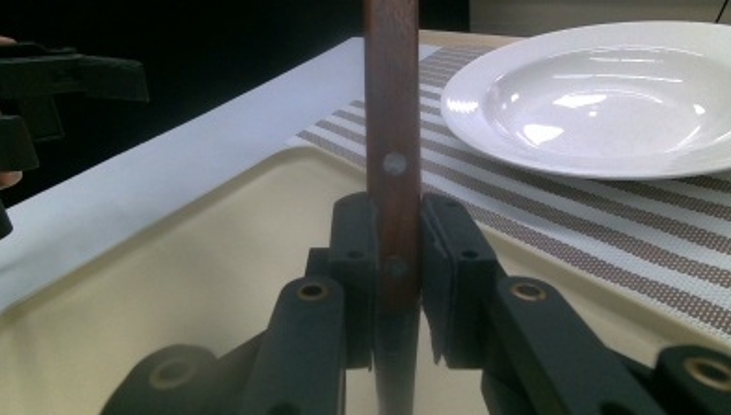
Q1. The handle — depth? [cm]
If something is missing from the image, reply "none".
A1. I'd estimate 8.9 centimeters.

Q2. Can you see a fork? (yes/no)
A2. no

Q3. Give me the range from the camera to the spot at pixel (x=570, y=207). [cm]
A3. Roughly 23.3 centimeters from the viewpoint.

